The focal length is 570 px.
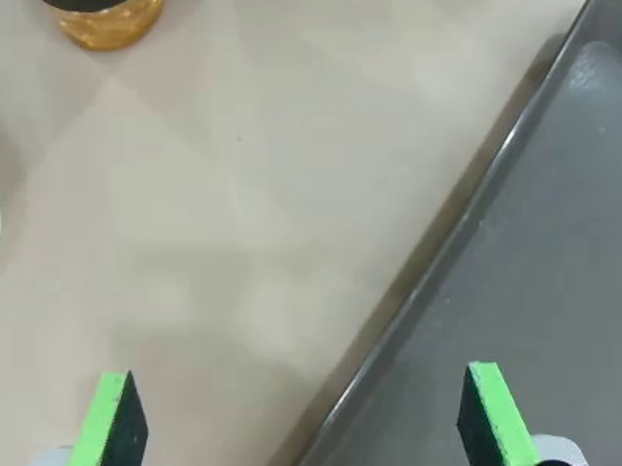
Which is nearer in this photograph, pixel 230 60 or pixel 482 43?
pixel 230 60

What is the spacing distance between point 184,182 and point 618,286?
0.23 metres

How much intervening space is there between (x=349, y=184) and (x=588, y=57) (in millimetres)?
164

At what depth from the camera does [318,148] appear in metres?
0.26

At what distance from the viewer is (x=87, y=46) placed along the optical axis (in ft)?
0.80

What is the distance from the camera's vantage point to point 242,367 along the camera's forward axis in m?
0.24

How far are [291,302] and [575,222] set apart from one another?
6.05 inches

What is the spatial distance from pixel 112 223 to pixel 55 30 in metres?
0.10

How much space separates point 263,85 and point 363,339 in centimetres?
12.6

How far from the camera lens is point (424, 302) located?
0.826 ft

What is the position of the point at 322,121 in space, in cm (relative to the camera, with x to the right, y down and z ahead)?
(0.5, -5.2, 26.3)

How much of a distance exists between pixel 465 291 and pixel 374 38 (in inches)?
5.21

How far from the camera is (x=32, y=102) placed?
241 mm

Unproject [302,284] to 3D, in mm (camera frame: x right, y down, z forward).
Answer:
(-4, 23, 253)

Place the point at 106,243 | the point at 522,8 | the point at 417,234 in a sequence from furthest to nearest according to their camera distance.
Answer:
the point at 522,8, the point at 417,234, the point at 106,243

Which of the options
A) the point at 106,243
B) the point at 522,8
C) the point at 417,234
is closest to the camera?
the point at 106,243

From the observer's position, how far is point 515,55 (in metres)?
0.28

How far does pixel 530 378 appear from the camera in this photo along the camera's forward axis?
0.26m

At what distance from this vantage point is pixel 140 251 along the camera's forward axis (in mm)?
243

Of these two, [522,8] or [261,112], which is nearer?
[261,112]

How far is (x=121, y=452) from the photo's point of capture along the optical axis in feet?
0.36

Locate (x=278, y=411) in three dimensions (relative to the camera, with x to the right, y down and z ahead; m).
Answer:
(-0.015, 0.080, 0.246)
